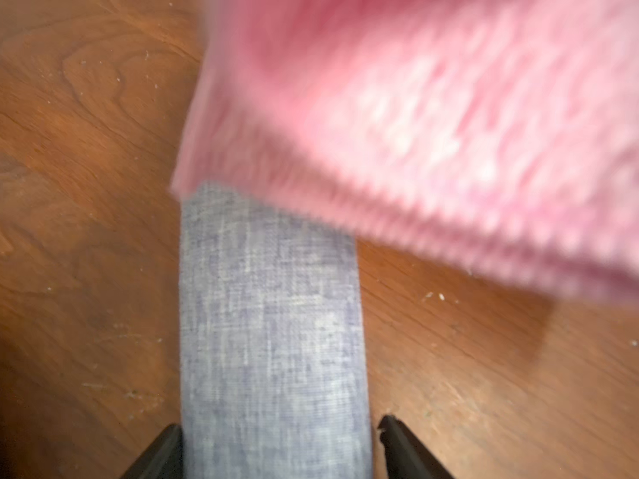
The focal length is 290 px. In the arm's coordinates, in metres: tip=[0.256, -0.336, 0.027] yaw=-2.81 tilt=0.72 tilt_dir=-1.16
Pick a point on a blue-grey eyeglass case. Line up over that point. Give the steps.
Blue-grey eyeglass case: at (269, 314)
Spot straight below the gripper: (289, 425)
Offset right in the image: about -0.004 m
Offset up in the image: about 0.032 m
Image right, in the arm's axes = (cos(yaw), sin(yaw)) = (cos(-2.81), sin(-2.81)) = (-0.946, -0.326)
Image up, in the arm's axes = (-sin(yaw), cos(yaw)) = (0.326, -0.946)
Move = offset right * image right + offset up * image up = -0.004 * (-0.946, -0.326) + 0.032 * (0.326, -0.946) = (0.014, -0.029) m
New position = tip + move = (0.256, -0.336) + (0.014, -0.029) = (0.270, -0.365) m
Distance to move = sqrt(0.014^2 + (-0.029)^2) = 0.032 m
Lined up already (within 0.02 m)? 0.032 >= 0.02, so no
